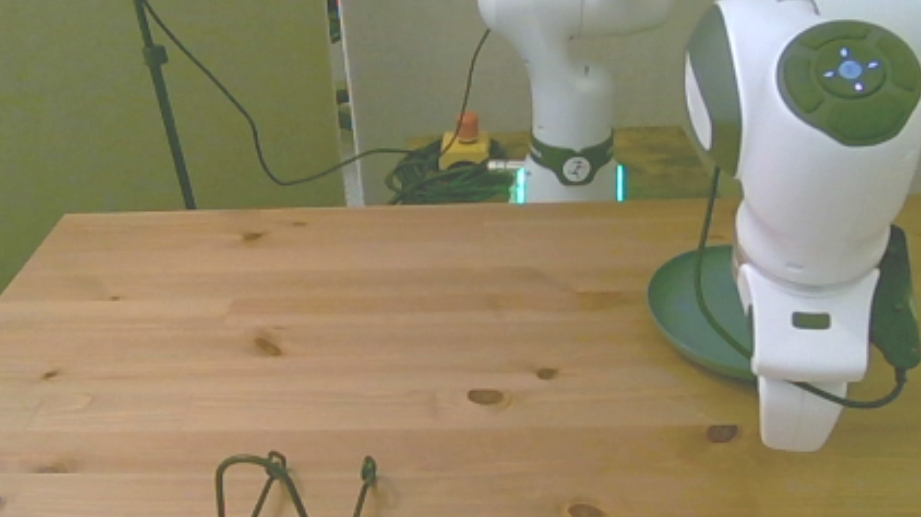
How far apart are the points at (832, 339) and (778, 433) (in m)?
0.079
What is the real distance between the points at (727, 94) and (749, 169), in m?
0.046
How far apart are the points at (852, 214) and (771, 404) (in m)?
0.140
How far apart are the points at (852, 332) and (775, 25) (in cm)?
18.3
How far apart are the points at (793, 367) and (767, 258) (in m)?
0.066
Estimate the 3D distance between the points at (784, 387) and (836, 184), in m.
0.148
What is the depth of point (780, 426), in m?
0.538
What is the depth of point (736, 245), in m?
0.535
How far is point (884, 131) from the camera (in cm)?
40.8
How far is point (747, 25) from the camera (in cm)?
48.5
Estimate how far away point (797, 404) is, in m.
0.521
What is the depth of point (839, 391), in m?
0.513
